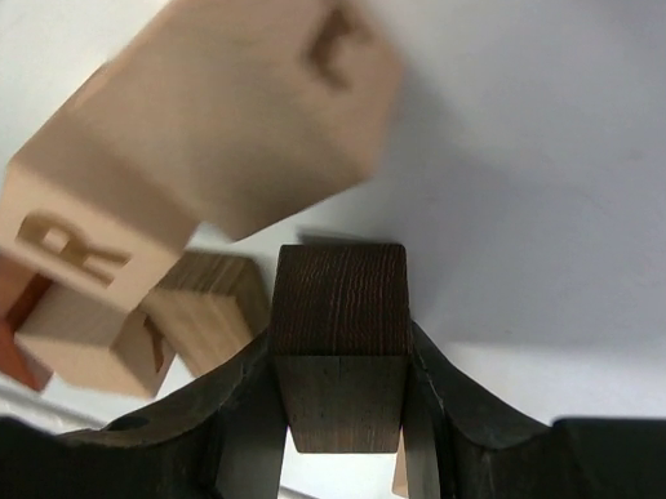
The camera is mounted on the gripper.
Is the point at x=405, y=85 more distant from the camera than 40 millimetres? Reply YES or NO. YES.
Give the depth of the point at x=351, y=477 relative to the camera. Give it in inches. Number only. 10.7
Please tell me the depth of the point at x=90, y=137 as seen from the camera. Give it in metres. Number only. 0.092
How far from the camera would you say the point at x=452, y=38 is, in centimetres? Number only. 7.9
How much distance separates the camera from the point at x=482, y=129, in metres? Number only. 0.090
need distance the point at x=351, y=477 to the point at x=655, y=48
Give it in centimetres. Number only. 25.6
